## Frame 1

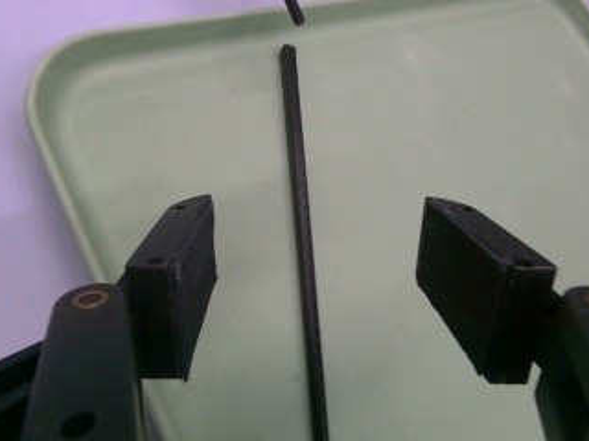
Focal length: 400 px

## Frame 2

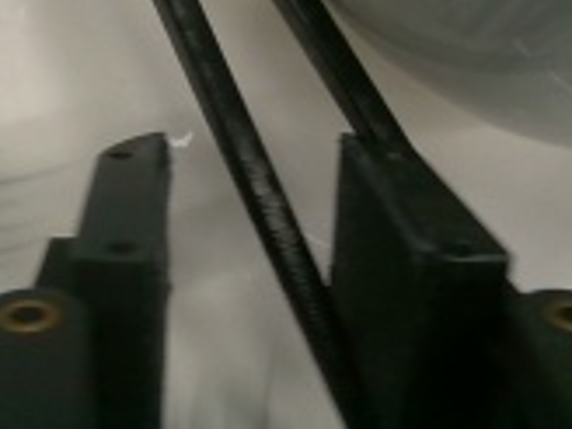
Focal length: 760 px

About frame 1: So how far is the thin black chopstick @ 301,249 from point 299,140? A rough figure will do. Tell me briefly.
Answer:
The distance is about 5 cm.
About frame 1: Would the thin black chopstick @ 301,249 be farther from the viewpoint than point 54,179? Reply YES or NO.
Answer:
YES
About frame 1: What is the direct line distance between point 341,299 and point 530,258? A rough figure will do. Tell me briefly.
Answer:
They're about 9 cm apart.
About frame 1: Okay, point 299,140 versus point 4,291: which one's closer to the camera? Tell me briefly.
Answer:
The nearer one is point 4,291.
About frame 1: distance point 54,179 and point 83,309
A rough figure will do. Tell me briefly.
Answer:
That's roughly 7 cm.
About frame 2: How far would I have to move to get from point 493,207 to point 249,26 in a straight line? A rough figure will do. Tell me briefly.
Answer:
Roughly 6 cm in a straight line.
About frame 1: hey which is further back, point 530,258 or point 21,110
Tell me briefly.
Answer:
Point 21,110 is deeper.
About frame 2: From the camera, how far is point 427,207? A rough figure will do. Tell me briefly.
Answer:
I'd say 8 cm.
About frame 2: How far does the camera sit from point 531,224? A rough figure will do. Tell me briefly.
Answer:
15 cm or so.
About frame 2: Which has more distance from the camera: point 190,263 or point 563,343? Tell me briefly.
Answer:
It's point 190,263.
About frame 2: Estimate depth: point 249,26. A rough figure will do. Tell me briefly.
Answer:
It's roughly 14 cm from the lens.
